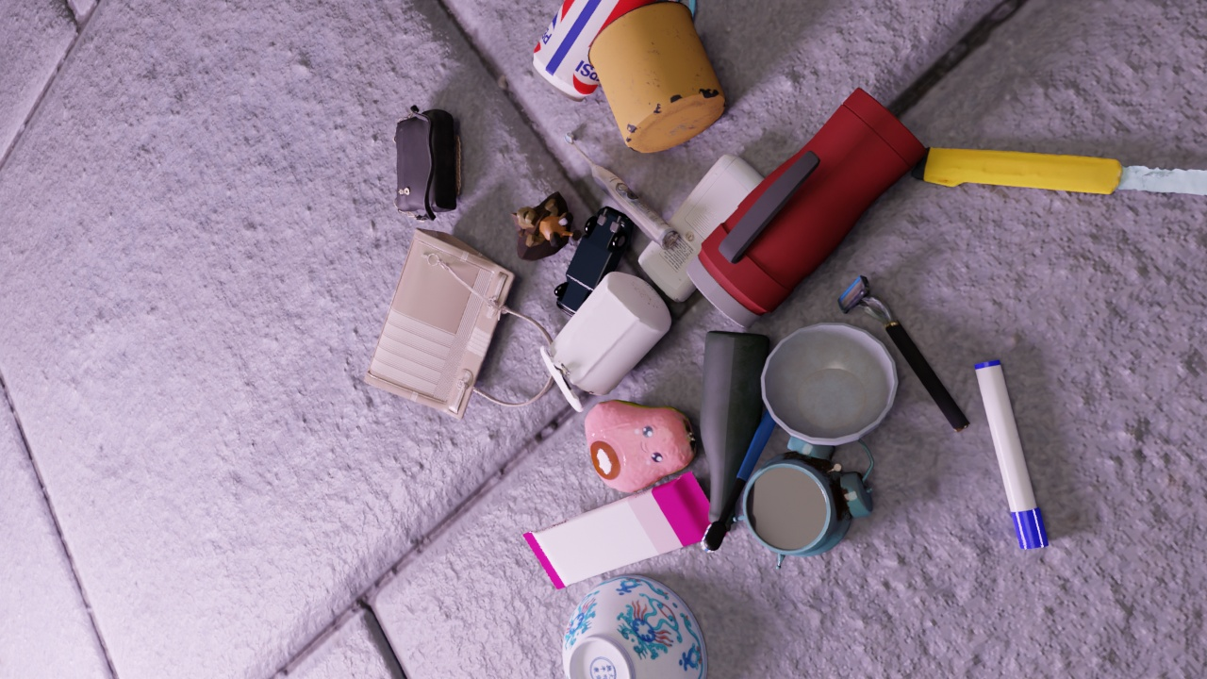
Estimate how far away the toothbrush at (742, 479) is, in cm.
71.8
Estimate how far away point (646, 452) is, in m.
0.773
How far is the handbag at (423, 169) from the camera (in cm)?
94.4
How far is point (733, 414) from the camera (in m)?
0.728
